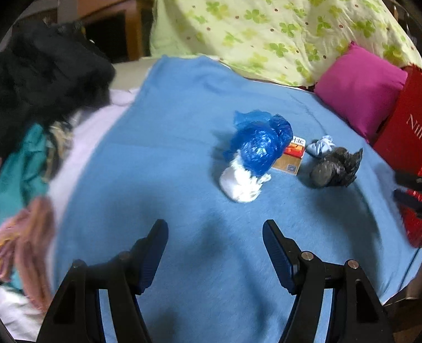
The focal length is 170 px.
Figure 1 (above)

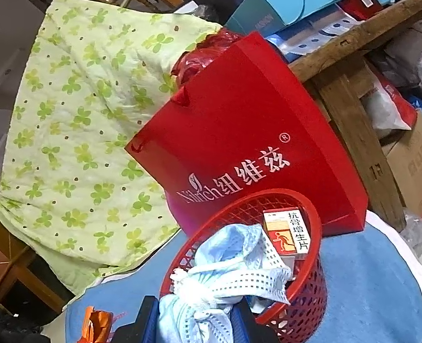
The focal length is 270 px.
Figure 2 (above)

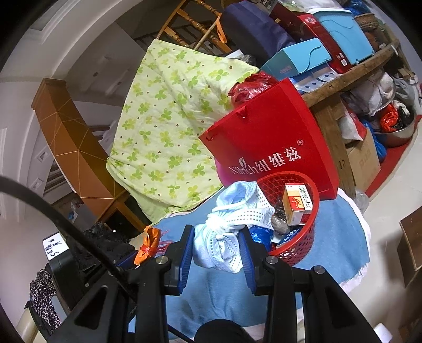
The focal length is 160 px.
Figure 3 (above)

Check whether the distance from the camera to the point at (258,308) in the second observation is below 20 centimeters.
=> Yes
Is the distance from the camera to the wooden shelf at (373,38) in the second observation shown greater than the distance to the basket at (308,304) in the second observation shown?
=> Yes
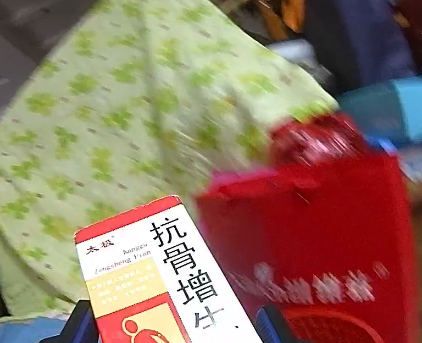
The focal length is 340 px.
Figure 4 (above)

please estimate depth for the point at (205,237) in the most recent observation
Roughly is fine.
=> 58 centimeters
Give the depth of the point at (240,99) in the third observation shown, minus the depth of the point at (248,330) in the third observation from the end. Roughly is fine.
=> 41 centimeters
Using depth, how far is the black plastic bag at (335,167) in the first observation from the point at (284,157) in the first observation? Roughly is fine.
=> 8 centimeters
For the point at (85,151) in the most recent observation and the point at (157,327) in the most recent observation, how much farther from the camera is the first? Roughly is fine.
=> 118 centimeters
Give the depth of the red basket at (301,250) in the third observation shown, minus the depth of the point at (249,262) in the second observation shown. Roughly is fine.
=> 16 centimeters
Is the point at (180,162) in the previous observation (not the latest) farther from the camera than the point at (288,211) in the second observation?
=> Yes
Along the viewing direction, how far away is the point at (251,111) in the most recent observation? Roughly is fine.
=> 83 centimeters
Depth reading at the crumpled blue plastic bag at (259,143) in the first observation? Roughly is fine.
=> 19 centimeters
